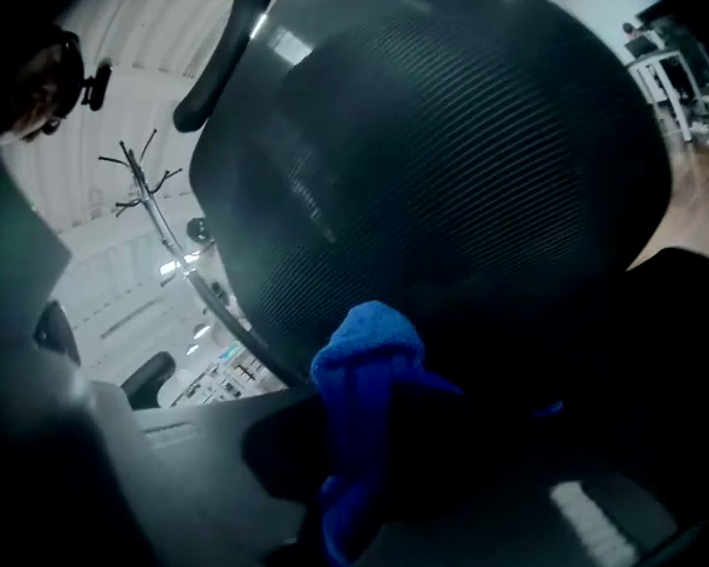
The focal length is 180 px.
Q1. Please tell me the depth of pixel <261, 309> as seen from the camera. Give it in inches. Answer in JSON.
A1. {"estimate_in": 9}

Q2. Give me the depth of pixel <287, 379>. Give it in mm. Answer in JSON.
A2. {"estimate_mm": 534}

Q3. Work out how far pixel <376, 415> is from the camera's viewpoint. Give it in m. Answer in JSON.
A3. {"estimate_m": 0.07}

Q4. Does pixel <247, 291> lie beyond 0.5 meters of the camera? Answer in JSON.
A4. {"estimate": false}

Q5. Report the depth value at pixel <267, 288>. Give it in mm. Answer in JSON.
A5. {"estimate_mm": 199}

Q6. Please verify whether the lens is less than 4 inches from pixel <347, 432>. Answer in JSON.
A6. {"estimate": true}

